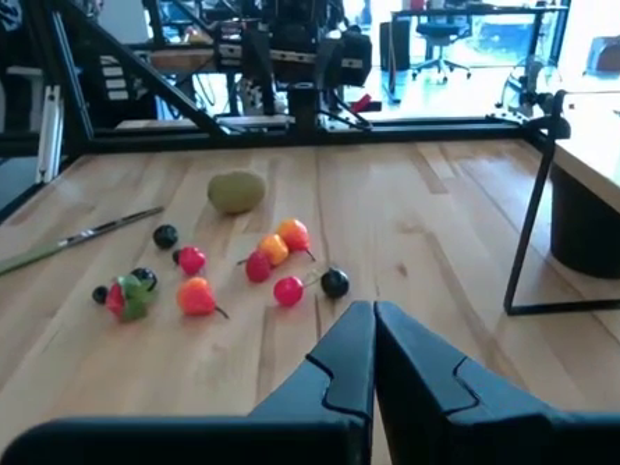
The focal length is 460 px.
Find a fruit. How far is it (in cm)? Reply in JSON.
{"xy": [236, 188], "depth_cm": 51.8}
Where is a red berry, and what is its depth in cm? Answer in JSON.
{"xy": [289, 286], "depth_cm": 38.1}
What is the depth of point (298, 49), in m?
0.534
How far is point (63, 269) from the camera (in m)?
0.439
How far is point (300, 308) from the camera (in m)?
0.385
